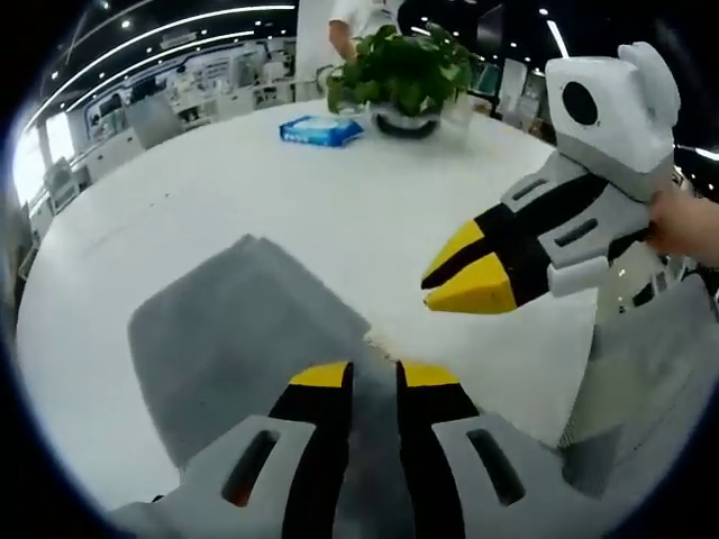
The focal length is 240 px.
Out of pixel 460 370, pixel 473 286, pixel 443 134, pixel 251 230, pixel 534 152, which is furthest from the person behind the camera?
pixel 534 152

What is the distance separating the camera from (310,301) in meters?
0.194

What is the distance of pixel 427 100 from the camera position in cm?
42.3

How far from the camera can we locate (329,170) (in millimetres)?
372

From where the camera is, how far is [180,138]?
0.580m

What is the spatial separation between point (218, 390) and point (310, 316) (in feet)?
0.317

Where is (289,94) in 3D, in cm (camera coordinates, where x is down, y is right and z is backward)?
(-271.1, -129.4, -304.1)

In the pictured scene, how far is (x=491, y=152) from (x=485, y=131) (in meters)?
0.329

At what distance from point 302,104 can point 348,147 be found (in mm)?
627

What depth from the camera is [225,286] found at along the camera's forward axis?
0.635 ft

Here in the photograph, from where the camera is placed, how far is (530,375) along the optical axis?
0.498ft

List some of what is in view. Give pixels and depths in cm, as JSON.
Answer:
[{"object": "small tag", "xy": [381, 337], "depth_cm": 17.7}, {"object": "potted plant", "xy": [404, 70], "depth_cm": 37.6}, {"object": "white round table", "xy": [371, 213], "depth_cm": 29.2}]

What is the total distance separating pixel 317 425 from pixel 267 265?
183mm

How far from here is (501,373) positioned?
156mm

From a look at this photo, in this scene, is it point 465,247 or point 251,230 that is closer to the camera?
point 465,247

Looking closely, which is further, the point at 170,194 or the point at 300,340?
the point at 170,194

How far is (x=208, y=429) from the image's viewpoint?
10.4 centimetres

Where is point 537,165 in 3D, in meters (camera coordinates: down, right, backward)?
(-0.316, 0.557, -0.596)
